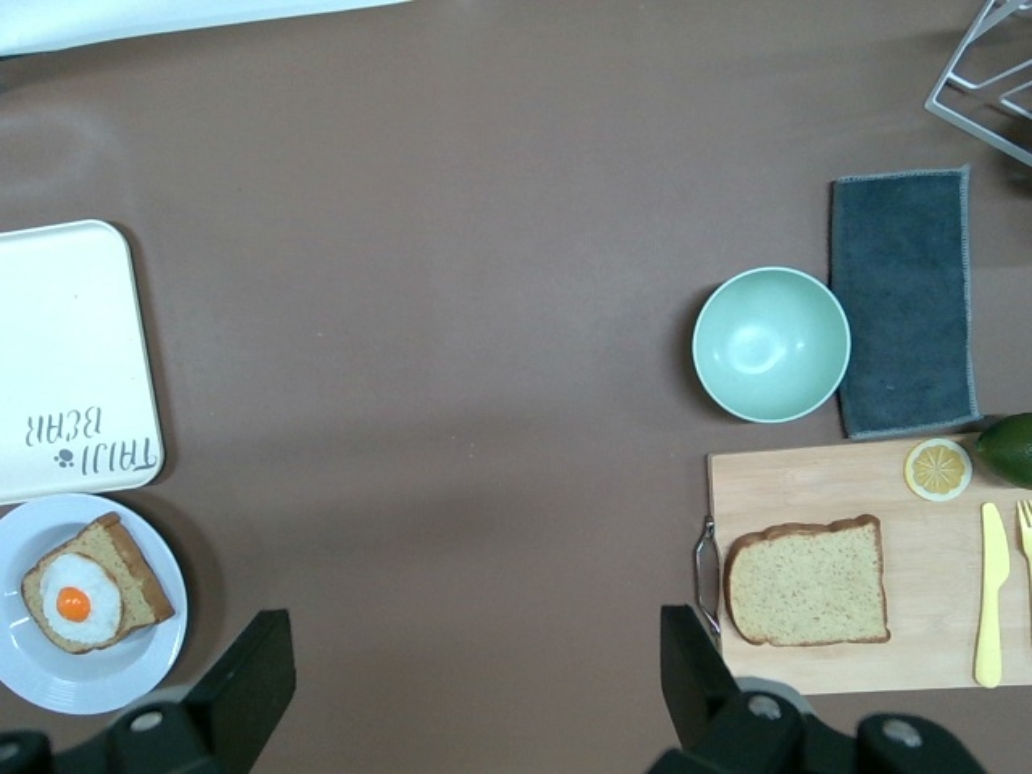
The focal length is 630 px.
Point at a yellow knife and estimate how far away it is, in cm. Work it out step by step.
Pixel: (994, 539)
Edge pixels: (988, 686), (997, 510)
Size in the image = sqrt((997 - 988)^2 + (686 - 510)^2) = 176 px
True size ≈ 16.5 cm
Distance from the camera = focal length * true size / size in the image = 630 * 16.5 / 176 = 59.1 cm
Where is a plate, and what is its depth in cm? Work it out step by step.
Pixel: (99, 681)
Edge pixels: (93, 495), (93, 713)
Size in the image = 713 - 495 = 218 px
True size ≈ 21.5 cm
Distance from the camera = focal length * true size / size in the image = 630 * 21.5 / 218 = 62.1 cm
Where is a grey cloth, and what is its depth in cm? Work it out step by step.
Pixel: (900, 273)
Edge pixels: (897, 173), (909, 430)
Size in the image = sqrt((909 - 897)^2 + (430 - 173)^2) = 257 px
True size ≈ 23.7 cm
Distance from the camera = focal length * true size / size in the image = 630 * 23.7 / 257 = 58.1 cm
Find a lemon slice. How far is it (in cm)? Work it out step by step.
Pixel: (937, 471)
Edge pixels: (905, 470), (971, 470)
Size in the image = 971 - 905 = 66 px
True size ≈ 5.9 cm
Distance from the camera = focal length * true size / size in the image = 630 * 5.9 / 66 = 56.3 cm
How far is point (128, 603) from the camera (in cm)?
58.3
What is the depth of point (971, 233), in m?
0.567
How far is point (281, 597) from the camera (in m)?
0.623
